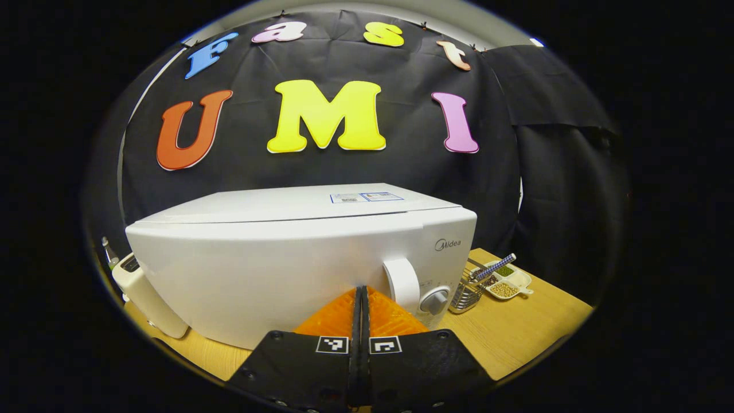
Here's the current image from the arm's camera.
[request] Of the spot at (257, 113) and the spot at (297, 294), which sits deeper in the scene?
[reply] spot at (257, 113)
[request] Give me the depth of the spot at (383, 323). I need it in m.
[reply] 0.086
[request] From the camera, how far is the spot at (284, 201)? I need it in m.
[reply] 0.195
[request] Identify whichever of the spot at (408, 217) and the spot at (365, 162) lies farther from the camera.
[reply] spot at (365, 162)
